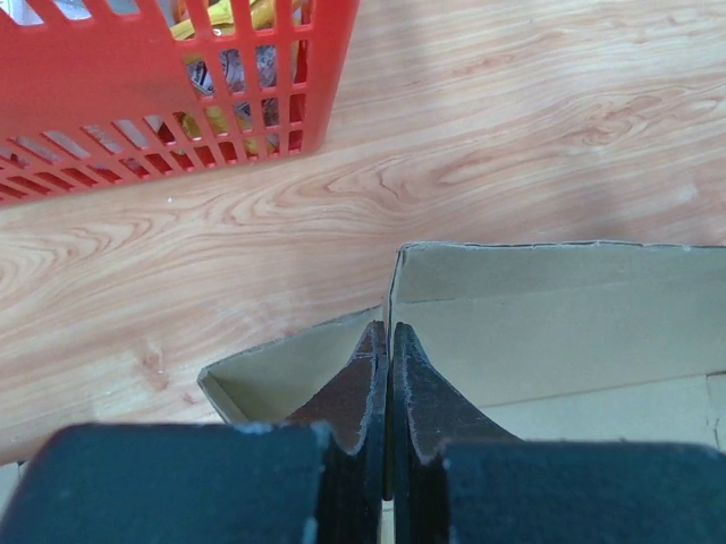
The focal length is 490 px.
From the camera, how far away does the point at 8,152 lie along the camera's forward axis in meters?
0.266

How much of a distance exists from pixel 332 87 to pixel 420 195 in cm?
12.7

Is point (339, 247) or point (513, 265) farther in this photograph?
point (339, 247)

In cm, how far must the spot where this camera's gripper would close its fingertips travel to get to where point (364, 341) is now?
2.6

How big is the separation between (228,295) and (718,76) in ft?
1.450

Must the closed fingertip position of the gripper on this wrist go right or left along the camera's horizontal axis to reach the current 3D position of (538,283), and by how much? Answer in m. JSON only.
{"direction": "right", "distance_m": 0.047}

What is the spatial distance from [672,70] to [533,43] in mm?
123

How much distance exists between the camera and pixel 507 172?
373 mm

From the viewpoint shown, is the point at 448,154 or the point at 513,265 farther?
the point at 448,154

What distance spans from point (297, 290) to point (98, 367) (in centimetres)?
14.0

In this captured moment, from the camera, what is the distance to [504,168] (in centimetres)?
37.4

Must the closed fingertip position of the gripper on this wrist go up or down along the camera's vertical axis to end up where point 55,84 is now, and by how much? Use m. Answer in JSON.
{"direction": "up", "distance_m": 0.095}

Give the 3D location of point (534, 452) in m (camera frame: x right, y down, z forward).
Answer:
(0.011, 0.012, 0.031)

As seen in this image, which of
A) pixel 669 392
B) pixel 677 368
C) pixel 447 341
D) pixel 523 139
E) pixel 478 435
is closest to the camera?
pixel 478 435

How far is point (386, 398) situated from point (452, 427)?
0.077 feet

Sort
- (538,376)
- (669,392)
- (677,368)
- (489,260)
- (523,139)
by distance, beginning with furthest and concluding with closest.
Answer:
(523,139) → (669,392) → (677,368) → (538,376) → (489,260)

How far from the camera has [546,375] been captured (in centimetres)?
27.5

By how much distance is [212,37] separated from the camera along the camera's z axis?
19.3 cm

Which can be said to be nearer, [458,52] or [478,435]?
[478,435]

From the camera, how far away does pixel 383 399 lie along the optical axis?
9.4cm

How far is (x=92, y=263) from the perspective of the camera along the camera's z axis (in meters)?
0.345

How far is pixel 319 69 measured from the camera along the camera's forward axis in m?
0.236

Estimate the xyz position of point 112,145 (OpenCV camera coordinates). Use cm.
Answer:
(-14.0, -7.1, 28.4)

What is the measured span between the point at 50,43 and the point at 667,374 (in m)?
0.376

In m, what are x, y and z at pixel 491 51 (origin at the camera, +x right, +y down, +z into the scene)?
(0.105, -0.179, 0.391)

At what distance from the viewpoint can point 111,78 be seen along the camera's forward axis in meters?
0.209

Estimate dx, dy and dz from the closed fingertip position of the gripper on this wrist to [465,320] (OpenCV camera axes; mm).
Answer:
(29, -1, 26)
